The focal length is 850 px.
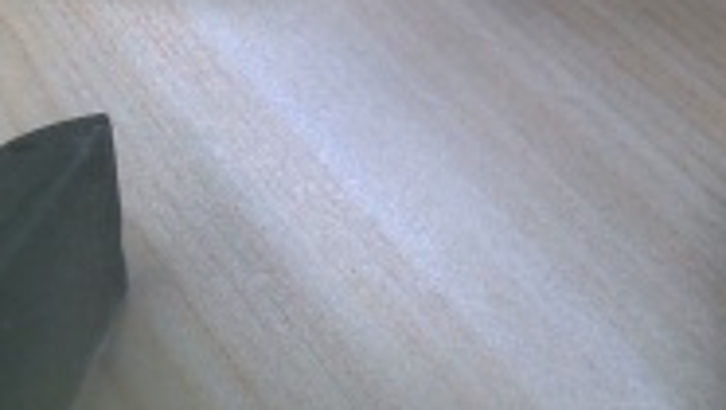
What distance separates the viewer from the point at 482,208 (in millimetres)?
106

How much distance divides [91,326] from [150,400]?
1.5 cm

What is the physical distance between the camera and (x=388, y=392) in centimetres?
9.8

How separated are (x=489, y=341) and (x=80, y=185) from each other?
0.159 feet

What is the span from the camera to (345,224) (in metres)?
0.106

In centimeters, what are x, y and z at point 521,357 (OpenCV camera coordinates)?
(1.8, 1.7, 9.9)

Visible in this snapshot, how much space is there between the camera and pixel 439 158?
10.9 centimetres

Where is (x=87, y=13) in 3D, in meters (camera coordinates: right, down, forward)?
(-0.039, -0.027, 0.120)

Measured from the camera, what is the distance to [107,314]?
9.7 centimetres

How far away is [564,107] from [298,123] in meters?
0.035

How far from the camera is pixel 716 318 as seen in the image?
0.326ft

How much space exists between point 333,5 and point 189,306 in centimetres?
4.6

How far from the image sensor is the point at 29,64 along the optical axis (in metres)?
0.117

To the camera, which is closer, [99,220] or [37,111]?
[99,220]

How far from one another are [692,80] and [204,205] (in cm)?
6.6

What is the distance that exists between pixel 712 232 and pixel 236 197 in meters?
0.059

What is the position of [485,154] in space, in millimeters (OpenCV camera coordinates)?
(16, -7, 109)

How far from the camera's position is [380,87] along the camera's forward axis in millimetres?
113

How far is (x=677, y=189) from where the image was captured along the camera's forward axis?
0.105m
